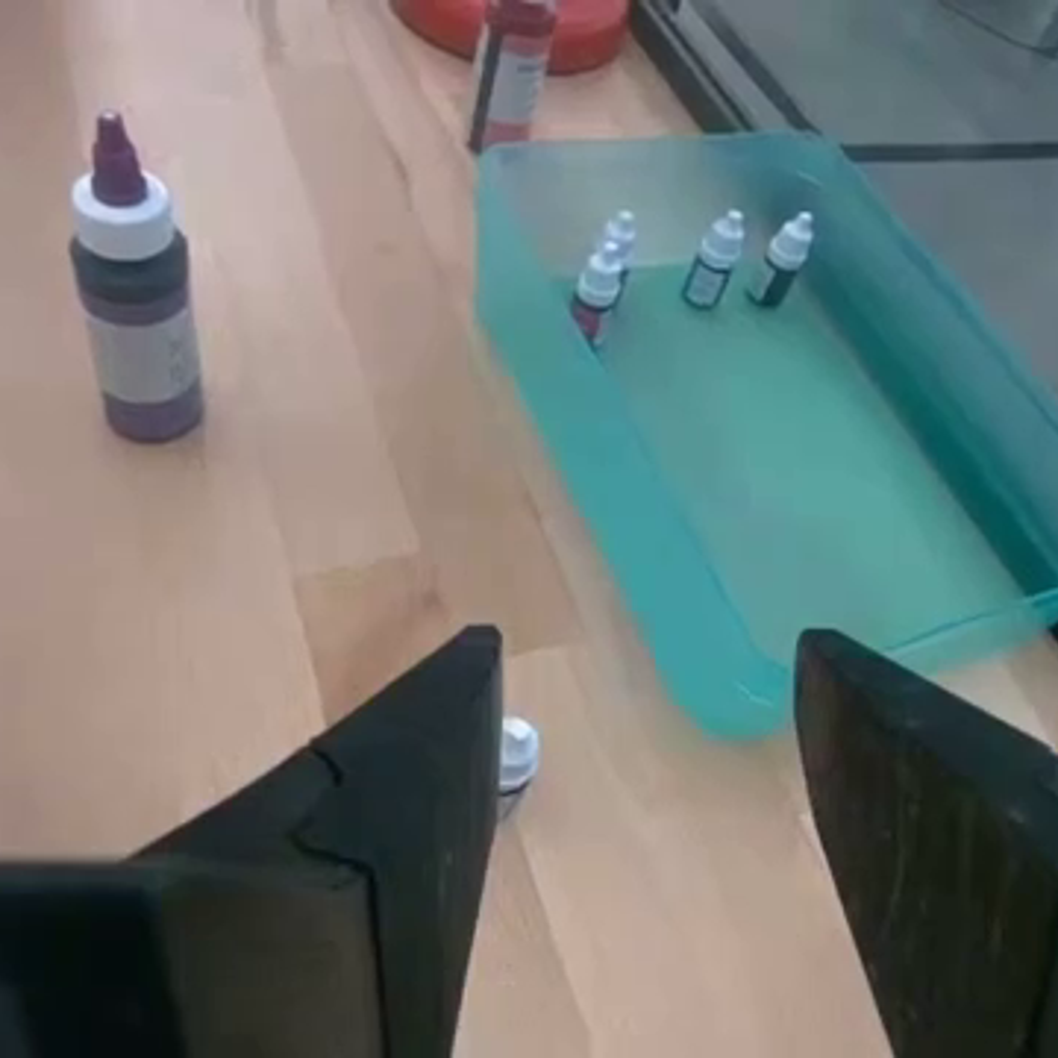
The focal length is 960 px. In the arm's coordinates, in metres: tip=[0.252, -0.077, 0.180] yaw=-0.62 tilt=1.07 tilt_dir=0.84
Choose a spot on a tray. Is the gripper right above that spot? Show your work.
Tray: pixel (883, 468)
Going straight down, the gripper lands at: (444, 1052)
Offset right in the image ≈ 0.175 m
Offset up in the image ≈ 0.239 m
Image right, in the arm's axes = (cos(yaw), sin(yaw)) = (cos(-0.62), sin(-0.62)) = (0.814, -0.581)
Image up, in the arm's axes = (-sin(yaw), cos(yaw)) = (0.581, 0.814)
Move = offset right · image right + offset up · image up = 0.175 · (0.814, -0.581) + 0.239 · (0.581, 0.814) = (0.281, 0.093) m
Target = tip + move = (0.252, -0.077) + (0.281, 0.093) = (0.533, 0.016) m
Distance to move = √(0.281² + 0.093²) = 0.296 m
Lined up (within 0.02 m)? 0.296 ≥ 0.02, so no
